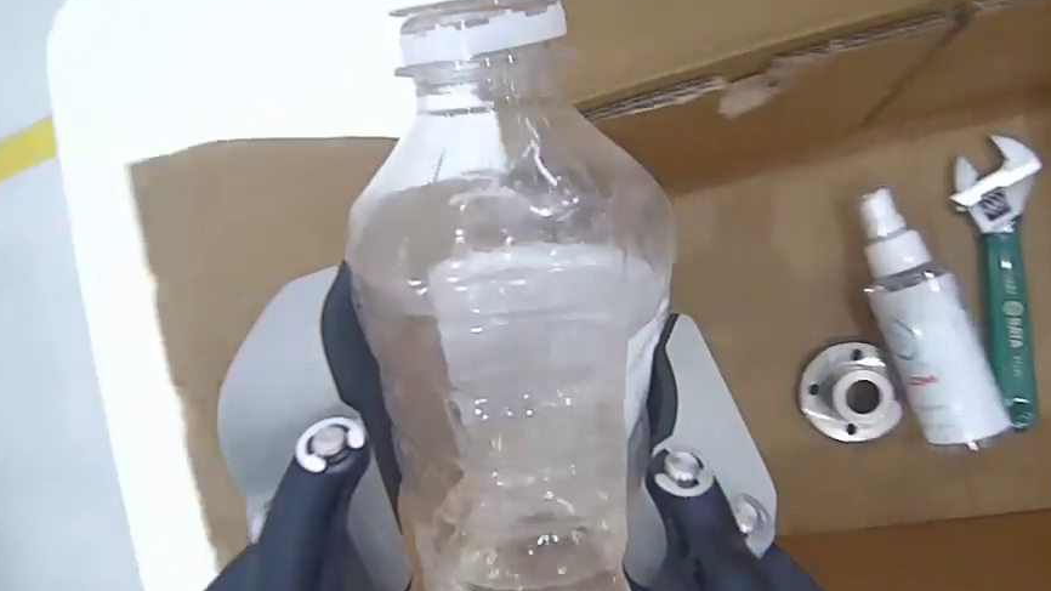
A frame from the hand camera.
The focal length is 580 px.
### What's the grasp width for the metal flange at <848, 403>? Measure in centimeters. Round it. Just the number.
5

### Estimate the camera's range to the metal flange at <848, 403>. Measure in centimeters. Round it. Just the number.
31

### Checking: how far is the green-handled wrench at <1003, 287> from the metal flange at <848, 403>? Measure in centimeters. Round it. Just the number.
10

